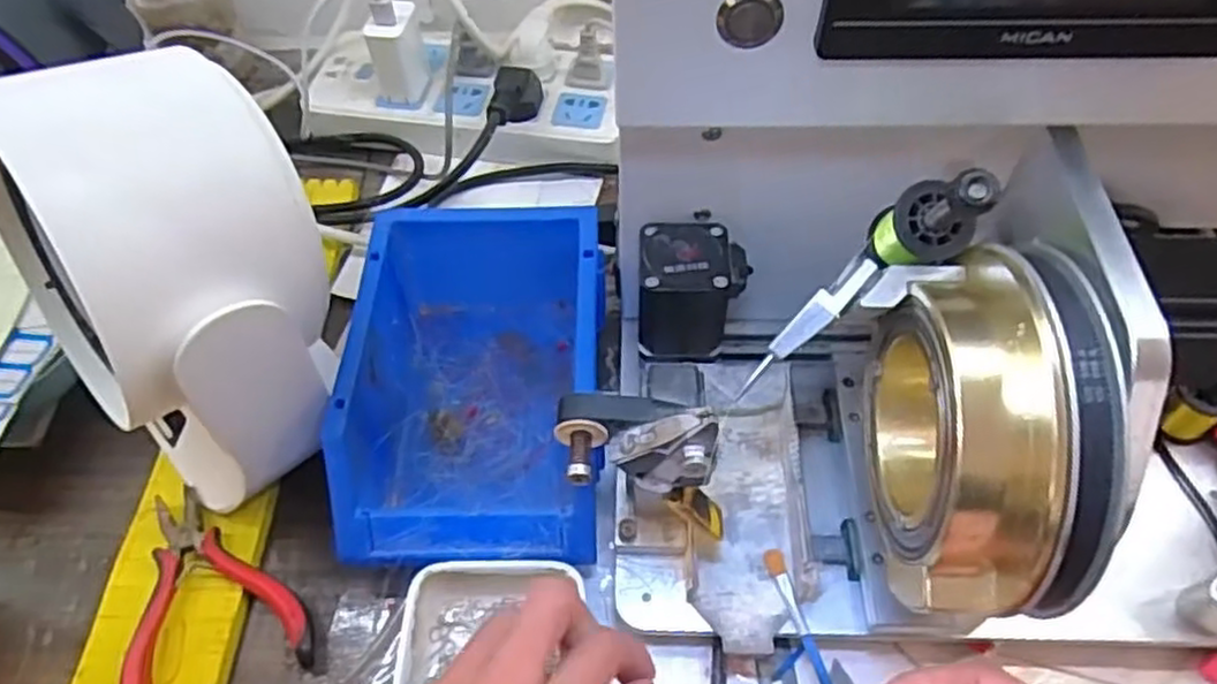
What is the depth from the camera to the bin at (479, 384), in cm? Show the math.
Edge pixels: (465, 208), (465, 560)
Physical size parallel to the image plane ≈ 18.9 cm
Size in the image = 560 - 208 = 352 px
Focal length ≈ 800 px
Distance from the camera = focal length · physical size / size in the image = 800 · 18.9 / 352 = 43.0 cm
